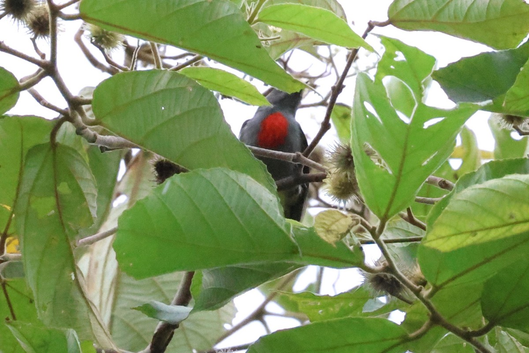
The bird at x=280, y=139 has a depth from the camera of 100.0 cm.
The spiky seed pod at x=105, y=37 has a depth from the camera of 67.4 cm.
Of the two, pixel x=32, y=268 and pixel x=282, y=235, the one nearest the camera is pixel x=282, y=235.
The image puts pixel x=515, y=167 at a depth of 52.4 cm.
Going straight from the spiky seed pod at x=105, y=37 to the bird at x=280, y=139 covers 36.0 cm.
